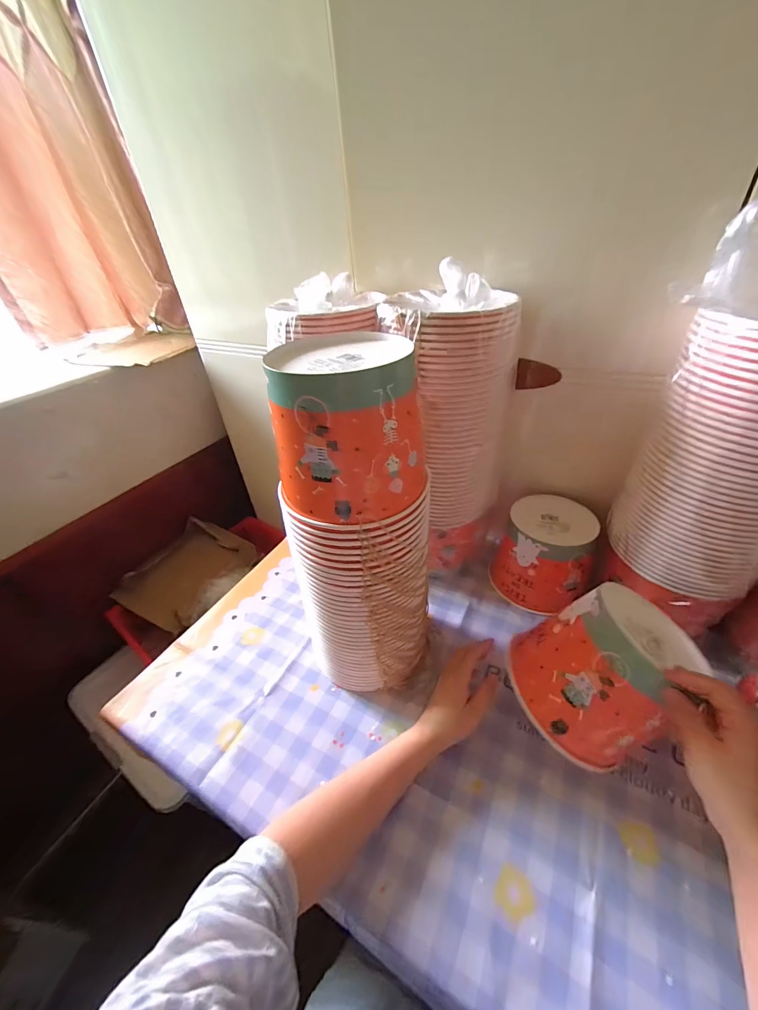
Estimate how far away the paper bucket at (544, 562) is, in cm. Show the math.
Opposite edges: (568, 498), (528, 612)
Actual span ≈ 20.0 cm
Span in pixels = √((568 − 528)² + (612 − 498)²) = 121 px
Focal length ≈ 370 px
Depth = focal length × actual span ÷ span in pixels = 370 × 20.0 ÷ 121 = 61.2 cm
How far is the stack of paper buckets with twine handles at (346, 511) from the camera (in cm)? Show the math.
Opposite edges: (334, 333), (377, 690)
Actual span ≈ 42.0 cm
Span in pixels = √((377 − 334)² + (690 − 333)²) = 360 px
Depth = focal length × actual span ÷ span in pixels = 370 × 42.0 ÷ 360 = 43.2 cm
